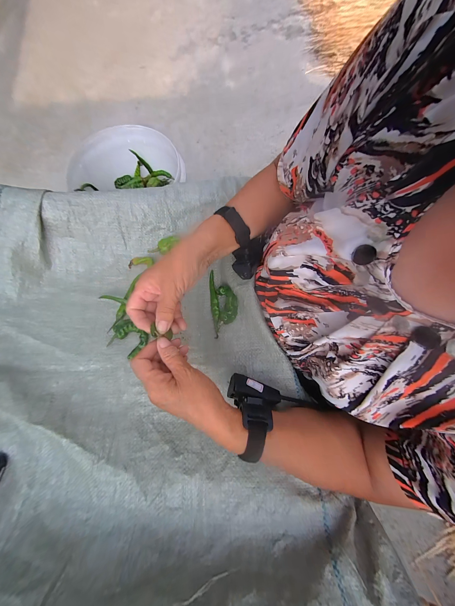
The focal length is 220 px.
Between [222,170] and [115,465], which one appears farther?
[222,170]

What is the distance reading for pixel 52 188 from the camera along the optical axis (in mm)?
1108

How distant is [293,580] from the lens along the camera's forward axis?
0.231 metres

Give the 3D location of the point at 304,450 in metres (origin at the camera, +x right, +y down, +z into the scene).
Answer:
(0.089, 0.170, 0.252)

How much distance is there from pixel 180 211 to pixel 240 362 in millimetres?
307

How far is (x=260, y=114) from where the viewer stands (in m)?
1.225

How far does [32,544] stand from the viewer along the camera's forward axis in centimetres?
26.9

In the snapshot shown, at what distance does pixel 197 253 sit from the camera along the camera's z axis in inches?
11.11

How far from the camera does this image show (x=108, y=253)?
418 millimetres

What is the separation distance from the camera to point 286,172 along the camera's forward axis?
0.296 meters

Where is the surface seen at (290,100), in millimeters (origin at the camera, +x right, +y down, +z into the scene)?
(368, -1190, 1283)

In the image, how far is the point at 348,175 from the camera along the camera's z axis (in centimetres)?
20.8

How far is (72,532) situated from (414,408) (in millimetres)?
429

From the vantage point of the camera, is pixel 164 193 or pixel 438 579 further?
pixel 438 579

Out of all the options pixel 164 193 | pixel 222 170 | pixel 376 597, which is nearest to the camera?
pixel 376 597

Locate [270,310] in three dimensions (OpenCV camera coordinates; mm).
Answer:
(65, 12, 332)

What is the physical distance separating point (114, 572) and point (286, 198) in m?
0.523

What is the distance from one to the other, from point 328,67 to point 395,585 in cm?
211.2

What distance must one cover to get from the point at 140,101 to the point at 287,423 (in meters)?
1.574

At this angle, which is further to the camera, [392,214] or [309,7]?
[309,7]

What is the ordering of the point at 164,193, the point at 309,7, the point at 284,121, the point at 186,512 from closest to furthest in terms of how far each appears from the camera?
the point at 186,512
the point at 164,193
the point at 284,121
the point at 309,7

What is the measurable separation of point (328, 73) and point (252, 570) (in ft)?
6.867

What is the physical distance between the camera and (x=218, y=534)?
27.3 cm
